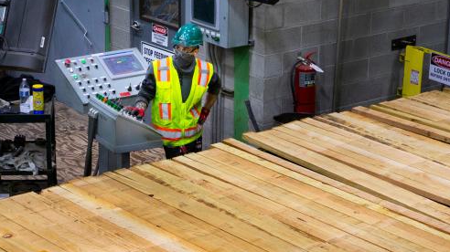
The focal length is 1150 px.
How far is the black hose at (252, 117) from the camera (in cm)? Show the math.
Edge pixels: (245, 99), (257, 131)
Real span ≈ 32.6 cm
Span in pixels = √((257 - 245)² + (131 - 99)²) = 34 px
Depth = focal length · real span / span in pixels = 1150 · 32.6 / 34 = 1102.6 cm
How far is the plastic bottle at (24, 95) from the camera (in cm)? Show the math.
Edge pixels: (24, 77), (26, 113)
Real span ≈ 30.5 cm
Span in pixels = √((26 - 24)² + (113 - 77)²) = 36 px
Depth = focal length · real span / span in pixels = 1150 · 30.5 / 36 = 974.3 cm
